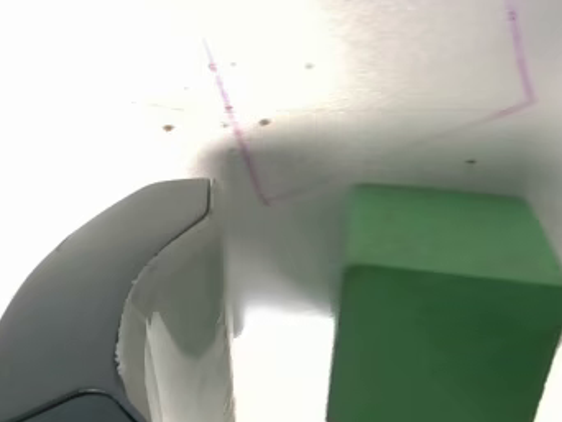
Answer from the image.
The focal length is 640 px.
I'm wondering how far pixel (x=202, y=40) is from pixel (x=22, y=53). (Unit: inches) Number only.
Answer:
1.7
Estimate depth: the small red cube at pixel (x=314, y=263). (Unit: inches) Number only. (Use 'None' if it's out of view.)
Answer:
None
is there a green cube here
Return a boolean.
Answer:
True
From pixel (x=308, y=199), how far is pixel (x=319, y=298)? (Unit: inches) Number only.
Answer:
1.1
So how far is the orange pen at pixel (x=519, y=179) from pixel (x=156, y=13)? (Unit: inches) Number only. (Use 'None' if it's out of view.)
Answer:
None
